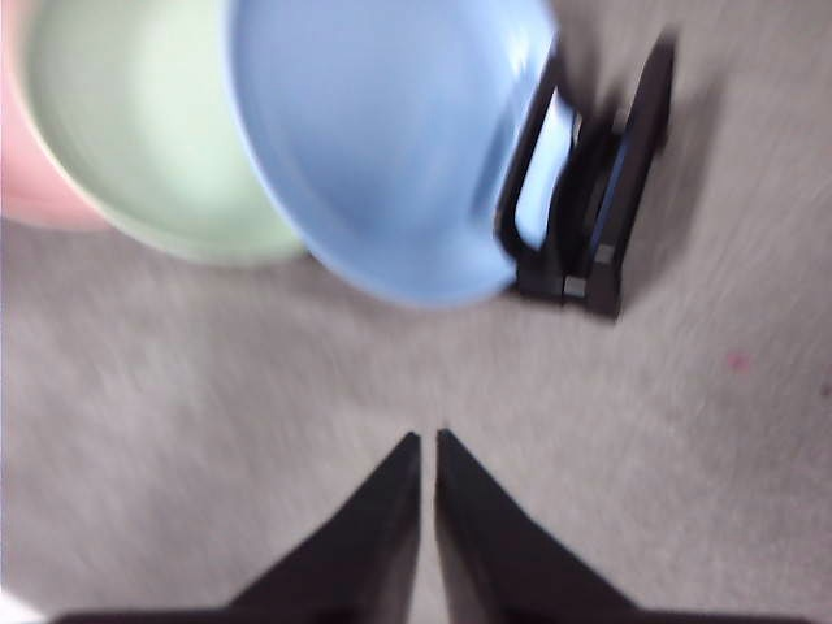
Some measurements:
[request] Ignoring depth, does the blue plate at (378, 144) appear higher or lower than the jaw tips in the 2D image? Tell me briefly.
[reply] The blue plate at (378, 144) is higher in the 2D image.
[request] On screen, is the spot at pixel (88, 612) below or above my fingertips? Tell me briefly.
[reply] In the photo, the spot at pixel (88, 612) is below the fingertips.
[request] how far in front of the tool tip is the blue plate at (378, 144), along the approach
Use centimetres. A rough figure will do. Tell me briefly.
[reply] That'd be 19 cm.
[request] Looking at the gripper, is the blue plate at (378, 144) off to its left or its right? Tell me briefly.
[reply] The answer is left.
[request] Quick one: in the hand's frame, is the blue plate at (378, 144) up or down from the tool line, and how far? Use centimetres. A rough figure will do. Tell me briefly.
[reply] Move 4 cm up.
